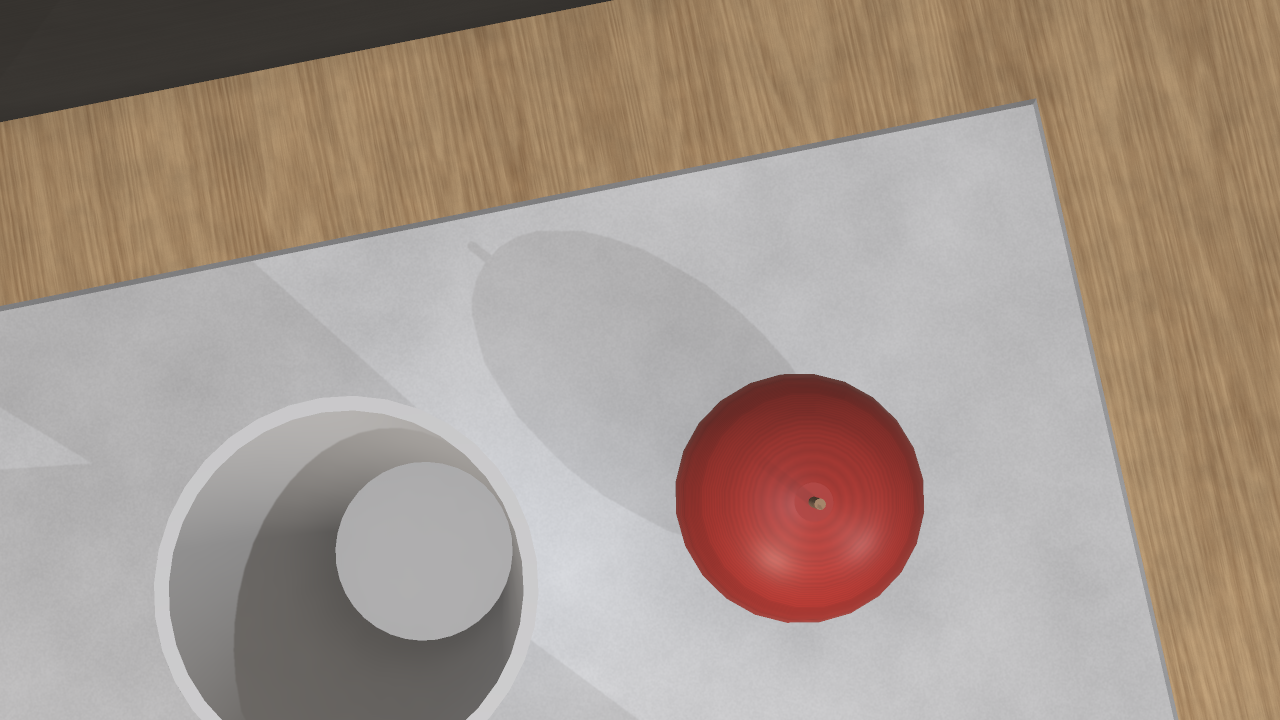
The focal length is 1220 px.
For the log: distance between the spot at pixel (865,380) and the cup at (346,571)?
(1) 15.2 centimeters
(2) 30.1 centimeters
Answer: (1)
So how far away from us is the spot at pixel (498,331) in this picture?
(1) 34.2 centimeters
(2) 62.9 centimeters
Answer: (1)
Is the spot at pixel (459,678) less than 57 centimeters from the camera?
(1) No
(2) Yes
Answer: (2)
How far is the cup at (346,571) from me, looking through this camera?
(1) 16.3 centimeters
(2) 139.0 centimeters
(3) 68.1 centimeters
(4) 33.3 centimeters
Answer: (4)
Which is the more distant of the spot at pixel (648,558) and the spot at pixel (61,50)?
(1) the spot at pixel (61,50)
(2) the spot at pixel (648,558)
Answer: (1)
